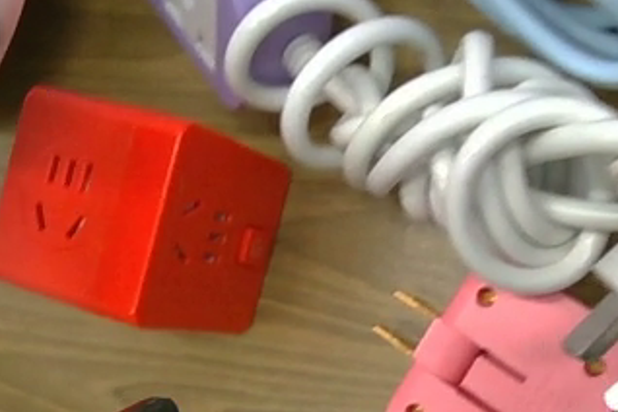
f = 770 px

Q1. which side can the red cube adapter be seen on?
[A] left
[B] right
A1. [A] left

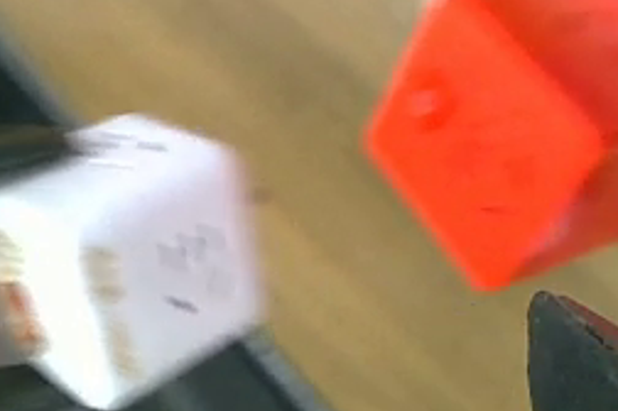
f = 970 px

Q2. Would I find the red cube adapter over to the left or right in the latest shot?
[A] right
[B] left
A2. [A] right

